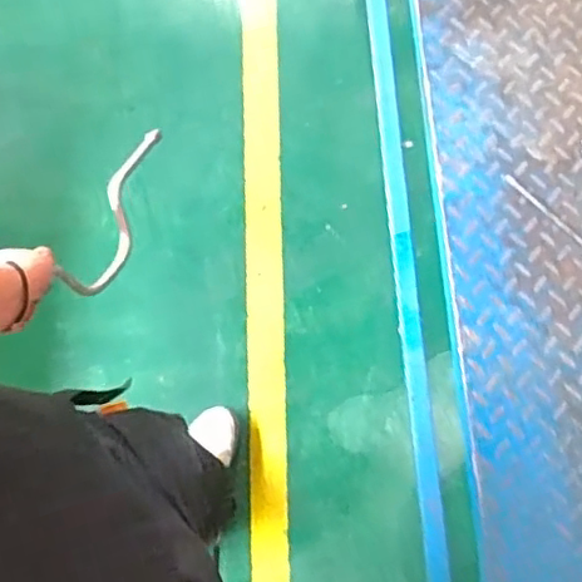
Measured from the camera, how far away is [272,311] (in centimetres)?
166.1

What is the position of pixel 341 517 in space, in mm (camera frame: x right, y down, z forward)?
(113, 501, 1553)

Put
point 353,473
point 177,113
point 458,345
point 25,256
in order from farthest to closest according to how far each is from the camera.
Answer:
point 177,113
point 353,473
point 458,345
point 25,256

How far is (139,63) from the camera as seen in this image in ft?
5.89

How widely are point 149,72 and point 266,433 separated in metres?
0.92

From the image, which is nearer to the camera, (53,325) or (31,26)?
(53,325)

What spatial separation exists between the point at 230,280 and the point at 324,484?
0.51 metres

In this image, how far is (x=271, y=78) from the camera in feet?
6.14

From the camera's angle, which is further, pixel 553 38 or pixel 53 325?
pixel 53 325

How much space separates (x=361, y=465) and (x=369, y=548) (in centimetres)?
17.9

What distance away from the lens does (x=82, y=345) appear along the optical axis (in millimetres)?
1613

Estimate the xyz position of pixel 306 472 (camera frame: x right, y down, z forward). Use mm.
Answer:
(35, 404, 1573)

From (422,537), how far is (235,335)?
0.60 meters

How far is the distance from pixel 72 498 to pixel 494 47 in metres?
0.86

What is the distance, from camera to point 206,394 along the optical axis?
1564 millimetres

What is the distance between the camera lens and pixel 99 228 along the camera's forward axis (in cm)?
165.8

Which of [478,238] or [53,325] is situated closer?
[478,238]

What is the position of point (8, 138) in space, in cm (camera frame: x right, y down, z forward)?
(-66.7, -35.9, 174.9)

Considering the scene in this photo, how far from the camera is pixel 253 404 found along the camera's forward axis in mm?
1547

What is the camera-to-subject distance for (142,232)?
1.69 meters

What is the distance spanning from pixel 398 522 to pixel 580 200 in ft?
2.88

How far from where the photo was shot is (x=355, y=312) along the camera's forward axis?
63.53 inches

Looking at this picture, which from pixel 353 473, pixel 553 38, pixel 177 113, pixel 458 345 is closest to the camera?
pixel 458 345
